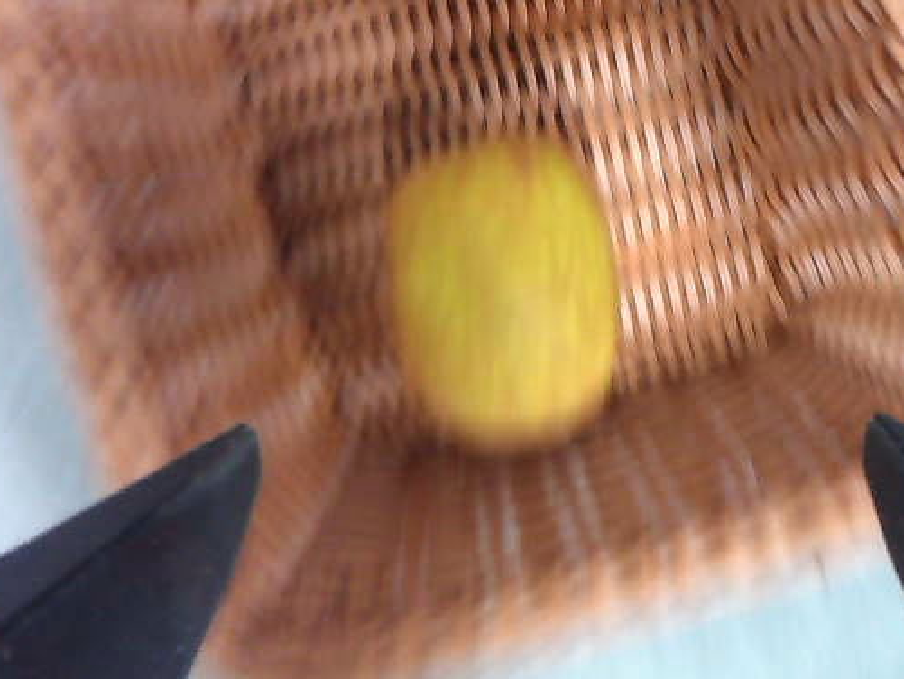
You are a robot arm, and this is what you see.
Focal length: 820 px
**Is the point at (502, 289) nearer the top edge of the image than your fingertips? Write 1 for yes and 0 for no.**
1

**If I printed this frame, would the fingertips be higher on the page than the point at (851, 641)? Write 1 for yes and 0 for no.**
1

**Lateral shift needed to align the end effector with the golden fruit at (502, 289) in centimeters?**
1.6 left

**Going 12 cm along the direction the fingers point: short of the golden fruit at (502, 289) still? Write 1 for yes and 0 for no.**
0

